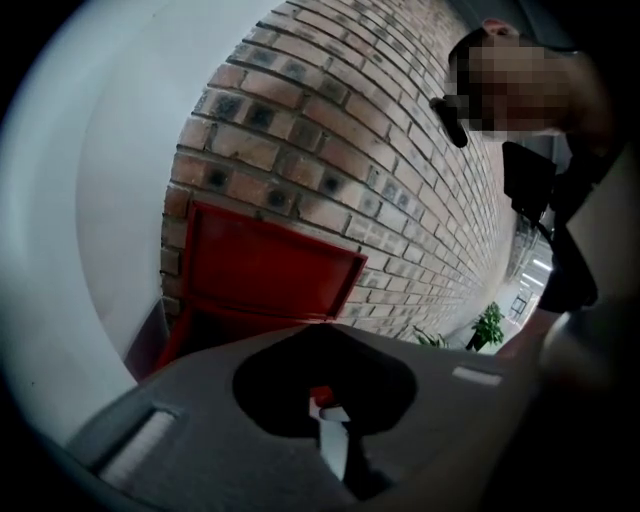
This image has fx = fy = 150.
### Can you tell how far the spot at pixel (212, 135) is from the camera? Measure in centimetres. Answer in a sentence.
It's 18.2 cm away.

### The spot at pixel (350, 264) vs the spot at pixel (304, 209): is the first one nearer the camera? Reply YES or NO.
NO

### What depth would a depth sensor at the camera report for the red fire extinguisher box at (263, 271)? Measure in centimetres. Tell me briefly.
29.0 cm, roughly.

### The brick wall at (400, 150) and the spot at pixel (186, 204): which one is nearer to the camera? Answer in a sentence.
That would be the spot at pixel (186, 204).

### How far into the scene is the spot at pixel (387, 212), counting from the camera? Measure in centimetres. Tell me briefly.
36.1 cm from the camera.

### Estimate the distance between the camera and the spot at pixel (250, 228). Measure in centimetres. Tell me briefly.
Roughly 25.4 cm from the viewpoint.

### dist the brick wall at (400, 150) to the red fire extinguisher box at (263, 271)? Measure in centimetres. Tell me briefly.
Somewhere around 42.9 cm.

